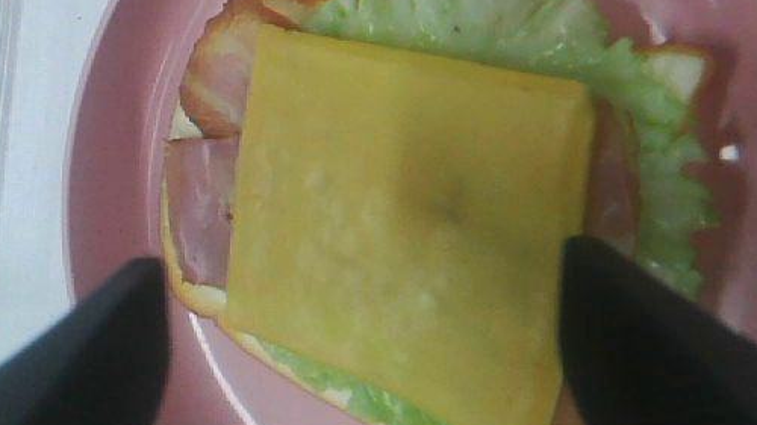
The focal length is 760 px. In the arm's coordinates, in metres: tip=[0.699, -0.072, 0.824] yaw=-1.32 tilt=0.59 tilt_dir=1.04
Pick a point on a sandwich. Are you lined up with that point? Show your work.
Sandwich: pixel (391, 148)
Going straight down, the gripper lands at: (434, 261)
Offset right in the image ≈ -0.010 m
Offset up in the image ≈ 0.023 m
Image right, in the arm's axes = (cos(yaw), sin(yaw)) = (cos(-1.32), sin(-1.32)) = (0.248, -0.969)
Image up, in the arm's axes = (-sin(yaw), cos(yaw)) = (0.969, 0.248)
Move = offset right · image right + offset up · image up = -0.010 · (0.248, -0.969) + 0.023 · (0.969, 0.248) = (0.020, 0.015) m
Goal = tip + move = (0.699, -0.072) + (0.020, 0.015) = (0.719, -0.057) m
Length of the move = √(0.020² + 0.015²) = 0.025 m
Lined up (within 0.02 m)? 0.025 ≥ 0.02, so no
